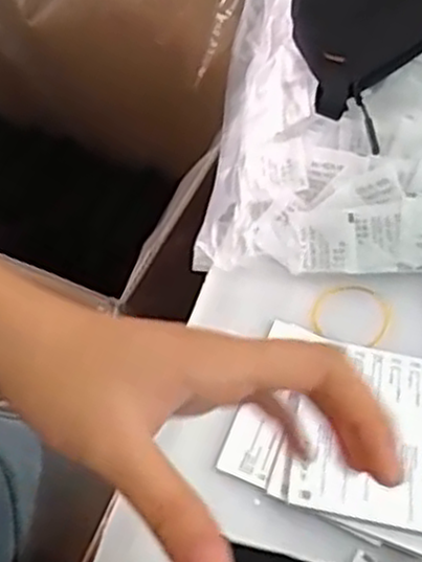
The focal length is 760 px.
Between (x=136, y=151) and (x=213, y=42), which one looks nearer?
(x=213, y=42)

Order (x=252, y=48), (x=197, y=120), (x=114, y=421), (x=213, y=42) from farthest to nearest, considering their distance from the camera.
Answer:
(x=197, y=120) > (x=213, y=42) > (x=252, y=48) > (x=114, y=421)

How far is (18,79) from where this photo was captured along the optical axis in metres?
1.16

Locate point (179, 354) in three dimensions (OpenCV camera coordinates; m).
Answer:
(-0.011, 0.025, 0.270)

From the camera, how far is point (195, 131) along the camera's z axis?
43.05 inches

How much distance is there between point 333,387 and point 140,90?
2.850ft

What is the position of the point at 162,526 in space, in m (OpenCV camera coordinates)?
(-0.015, 0.074, 0.240)

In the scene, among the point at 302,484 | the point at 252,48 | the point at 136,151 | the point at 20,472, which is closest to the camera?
the point at 302,484

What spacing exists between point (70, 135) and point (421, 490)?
95.7 cm

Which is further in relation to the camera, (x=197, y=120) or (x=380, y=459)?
(x=197, y=120)

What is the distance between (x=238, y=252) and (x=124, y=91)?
0.66 metres

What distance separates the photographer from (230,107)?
59.9cm

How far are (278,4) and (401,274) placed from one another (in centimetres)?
25.0

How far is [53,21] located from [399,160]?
713 millimetres

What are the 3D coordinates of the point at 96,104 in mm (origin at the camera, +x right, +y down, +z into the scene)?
(-173, -268, 1137)

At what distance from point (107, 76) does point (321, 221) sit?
684 mm

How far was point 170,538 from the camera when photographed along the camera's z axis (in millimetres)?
238

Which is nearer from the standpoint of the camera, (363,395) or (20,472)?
(363,395)

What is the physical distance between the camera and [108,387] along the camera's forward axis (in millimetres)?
256

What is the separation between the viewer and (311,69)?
0.50 meters

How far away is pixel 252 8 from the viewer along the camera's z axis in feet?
2.01

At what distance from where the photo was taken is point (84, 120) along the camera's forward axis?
1.18 metres

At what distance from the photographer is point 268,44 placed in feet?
1.88
